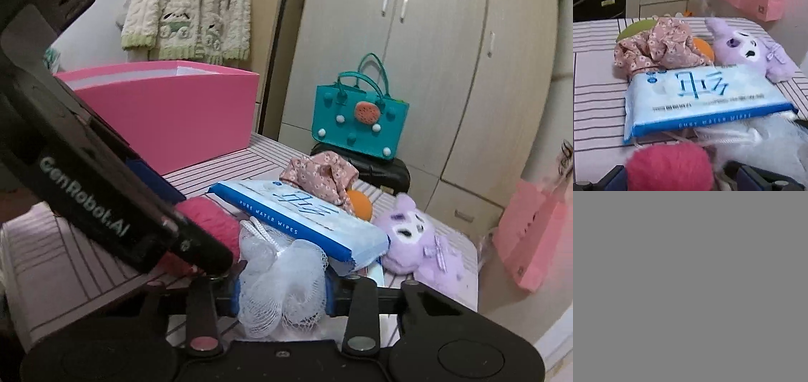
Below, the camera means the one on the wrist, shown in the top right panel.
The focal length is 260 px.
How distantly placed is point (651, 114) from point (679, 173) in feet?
0.172

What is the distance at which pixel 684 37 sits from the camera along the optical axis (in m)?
0.226

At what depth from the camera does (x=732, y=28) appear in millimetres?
290

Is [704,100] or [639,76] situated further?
[639,76]

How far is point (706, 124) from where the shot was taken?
17.0 centimetres

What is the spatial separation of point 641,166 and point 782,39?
0.852 meters

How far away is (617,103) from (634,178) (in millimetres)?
110

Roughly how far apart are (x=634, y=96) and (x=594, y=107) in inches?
2.22

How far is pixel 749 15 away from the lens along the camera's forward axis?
3.063ft

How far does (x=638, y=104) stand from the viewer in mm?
179

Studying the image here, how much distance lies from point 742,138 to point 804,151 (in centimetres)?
4.3

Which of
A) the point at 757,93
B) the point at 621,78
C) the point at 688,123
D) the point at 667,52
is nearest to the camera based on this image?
the point at 688,123

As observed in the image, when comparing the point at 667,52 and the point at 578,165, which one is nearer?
the point at 578,165

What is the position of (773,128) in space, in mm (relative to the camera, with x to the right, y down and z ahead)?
(57, 22, 171)

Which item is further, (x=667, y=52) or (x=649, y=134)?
(x=667, y=52)

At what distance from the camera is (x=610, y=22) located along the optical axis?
1.098 ft

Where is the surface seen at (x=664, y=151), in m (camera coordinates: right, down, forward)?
(-0.014, 0.030, 0.140)

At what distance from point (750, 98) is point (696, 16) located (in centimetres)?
106.5

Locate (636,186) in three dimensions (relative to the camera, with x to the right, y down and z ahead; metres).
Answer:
(-0.029, 0.050, 0.134)

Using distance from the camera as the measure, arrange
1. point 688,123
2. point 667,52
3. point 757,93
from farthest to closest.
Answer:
point 667,52
point 757,93
point 688,123

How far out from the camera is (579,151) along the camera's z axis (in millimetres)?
189

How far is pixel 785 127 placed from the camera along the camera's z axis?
0.561 ft

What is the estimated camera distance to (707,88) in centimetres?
19.4
